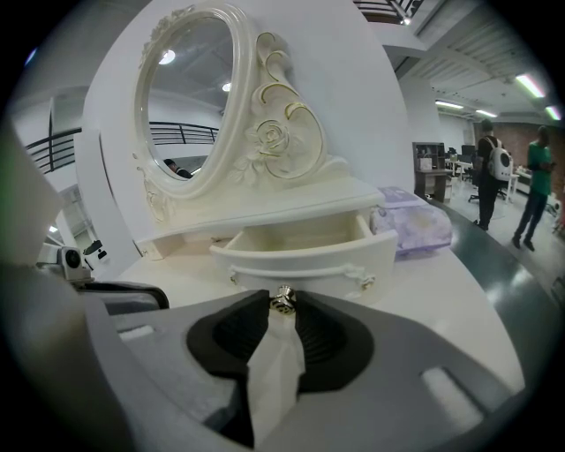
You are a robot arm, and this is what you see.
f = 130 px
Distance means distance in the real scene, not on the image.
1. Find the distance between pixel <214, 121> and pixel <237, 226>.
667.3 centimetres
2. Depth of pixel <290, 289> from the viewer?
10.8 centimetres
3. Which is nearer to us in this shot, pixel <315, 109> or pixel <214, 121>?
pixel <315, 109>
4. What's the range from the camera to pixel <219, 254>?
12.6 centimetres
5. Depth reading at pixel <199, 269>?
25.0 centimetres
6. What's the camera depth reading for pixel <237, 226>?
16.3 centimetres
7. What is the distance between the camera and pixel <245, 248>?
17.1 centimetres
